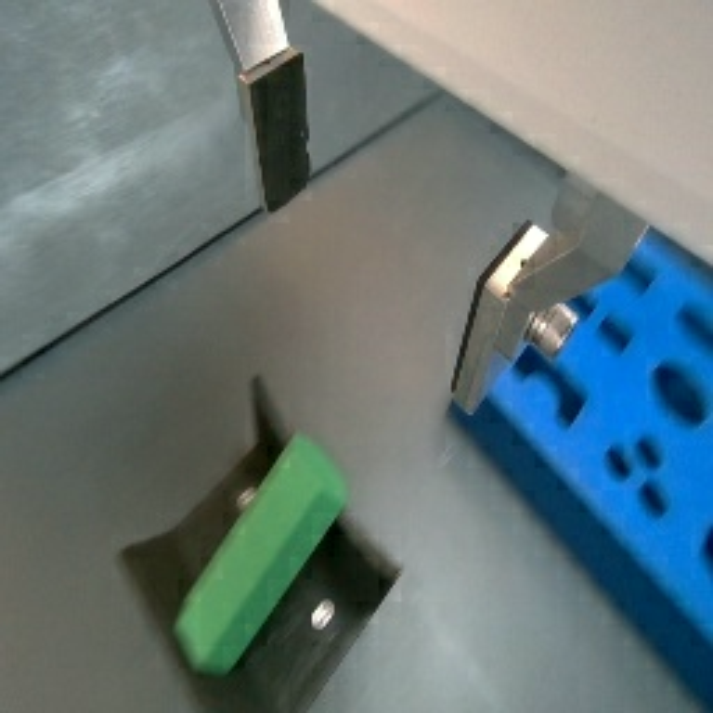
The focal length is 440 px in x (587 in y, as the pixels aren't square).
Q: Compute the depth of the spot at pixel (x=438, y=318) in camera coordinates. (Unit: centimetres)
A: 39.8
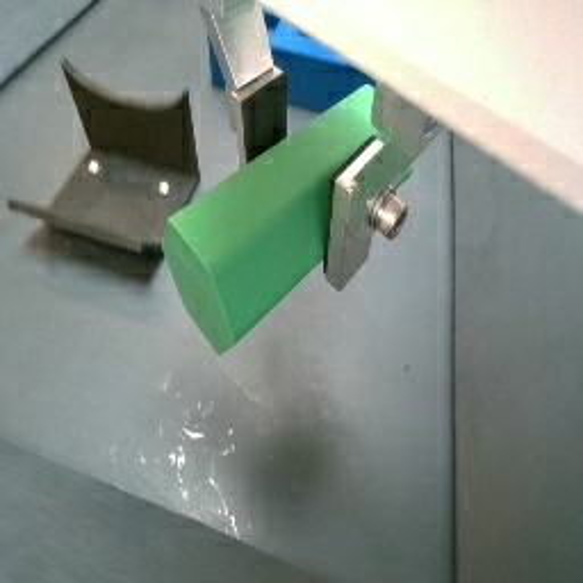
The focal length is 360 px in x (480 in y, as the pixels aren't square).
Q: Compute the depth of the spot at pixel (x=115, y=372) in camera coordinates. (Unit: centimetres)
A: 26.2
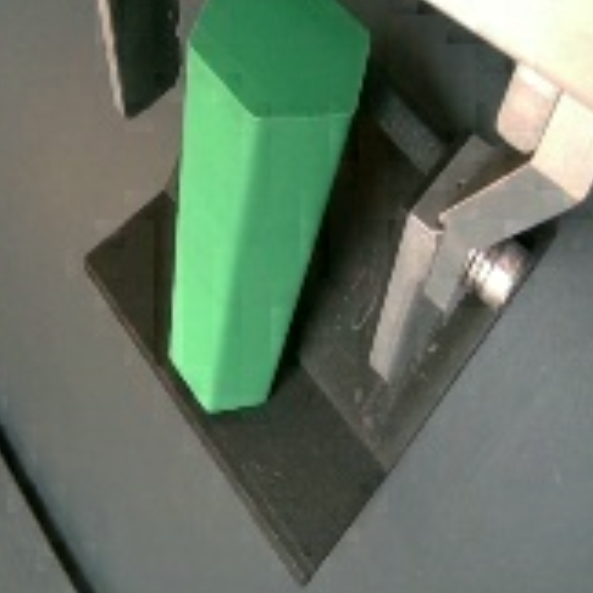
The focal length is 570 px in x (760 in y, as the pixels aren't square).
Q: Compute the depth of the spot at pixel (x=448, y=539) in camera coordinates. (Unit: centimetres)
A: 19.6
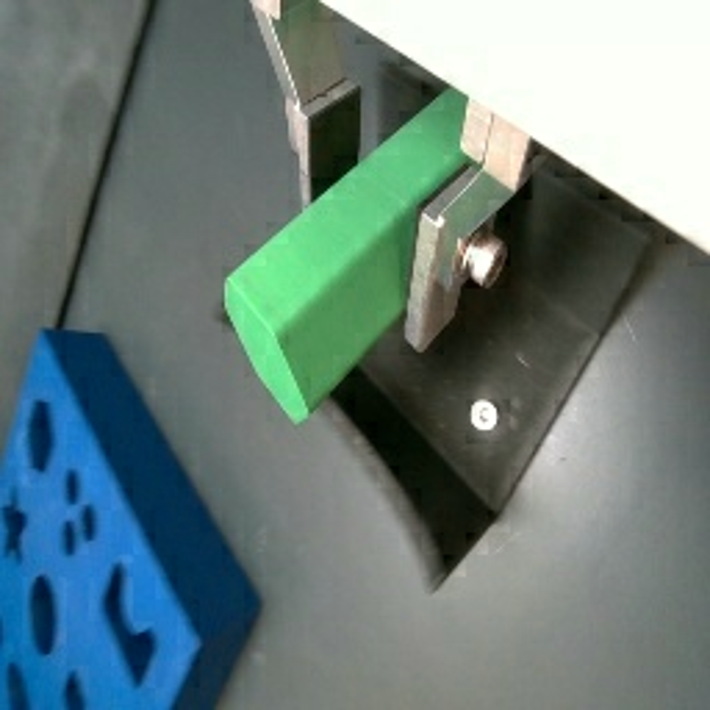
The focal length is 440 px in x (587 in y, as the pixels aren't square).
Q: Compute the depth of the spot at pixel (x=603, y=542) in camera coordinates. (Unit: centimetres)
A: 17.3
